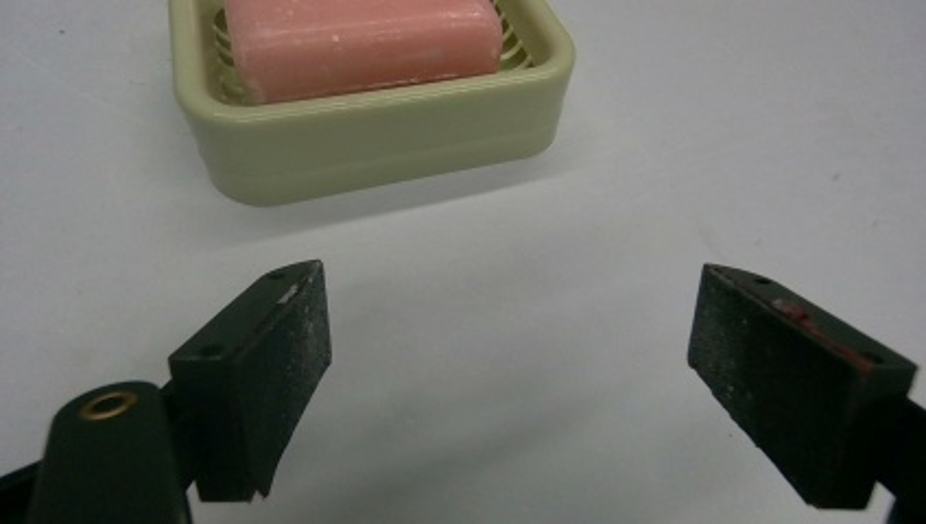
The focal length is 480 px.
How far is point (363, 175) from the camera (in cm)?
15.2
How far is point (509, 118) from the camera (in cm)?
15.4
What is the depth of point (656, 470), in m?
0.12
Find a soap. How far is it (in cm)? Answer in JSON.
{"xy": [365, 42], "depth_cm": 13.0}
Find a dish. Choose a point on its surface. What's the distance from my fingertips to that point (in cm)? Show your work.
Where the fingertips would meet: at (503, 293), depth ≈ 11.4 cm
Dish: at (383, 121), depth ≈ 13.7 cm
Ahead = object depth − fingertip depth = 13.7 − 11.4 = 2.3 cm
Right of the fingertips ≈ -3.3 cm
Down from the fingertips ≈ -4.8 cm
Total distance = √(ahead² + right² + down²) = √(2.3² + (-3.3)² + (-4.8)²) = 6.3 cm
